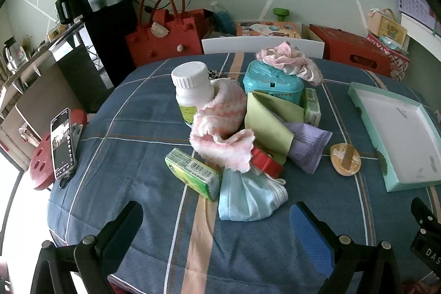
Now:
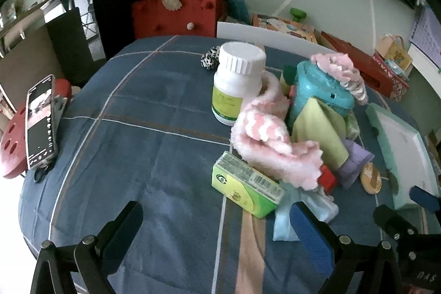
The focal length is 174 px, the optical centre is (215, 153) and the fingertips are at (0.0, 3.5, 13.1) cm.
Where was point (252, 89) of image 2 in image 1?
[203, 97]
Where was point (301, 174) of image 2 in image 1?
[234, 159]
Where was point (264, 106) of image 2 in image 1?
[211, 108]
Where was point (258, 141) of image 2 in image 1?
[202, 137]
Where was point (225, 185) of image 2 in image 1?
[176, 173]
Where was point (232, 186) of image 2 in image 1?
[178, 173]
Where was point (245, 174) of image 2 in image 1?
[185, 162]
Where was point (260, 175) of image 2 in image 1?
[196, 162]
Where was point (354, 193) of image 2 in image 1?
[322, 177]
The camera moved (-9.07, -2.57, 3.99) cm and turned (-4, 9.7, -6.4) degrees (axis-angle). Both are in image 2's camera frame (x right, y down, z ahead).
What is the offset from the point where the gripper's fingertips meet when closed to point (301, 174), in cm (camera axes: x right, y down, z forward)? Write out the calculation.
In image 1: (234, 159)
Lens distortion: too large to triangulate
Depth ≈ 14.7 cm
Right of the camera ≈ 8.0 cm
Down from the camera ≈ 2.0 cm
From the fingertips = (right, down, depth) − fingertips = (8.0, 2.0, 14.7) − (0.0, 3.5, 13.1) = (8.0, -1.5, 1.6) cm
Would closing now pinch that exact spot? no
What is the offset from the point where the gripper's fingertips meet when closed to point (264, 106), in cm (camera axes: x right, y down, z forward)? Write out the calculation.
In image 1: (211, 108)
Lens distortion: small
Without the rotation = (211, 108) rotated by (4, -9.7, 6.4) degrees = (187, 92)
Disparity in x = 187 − 264 = -77 px
Pixels from centre = 187 − 215 = -28 px
Depth = (focal length × move right − pixels from centre × move ahead) / disparity = (174 × (-9.07) − (-28) × 3.99) / (-77) = (-1578.18 − (-111.72)) / (-77) = -1466.46 / (-77) = 19.0 cm
Right of the camera ≈ 5.7 cm
Down from the camera ≈ -5.4 cm
From the fingertips = (right, down, depth) − fingertips = (5.7, -5.4, 19.0) − (0.0, 3.5, 13.1) = (5.7, -8.9, 5.9) cm
Would closing now pinch that exact spot? no
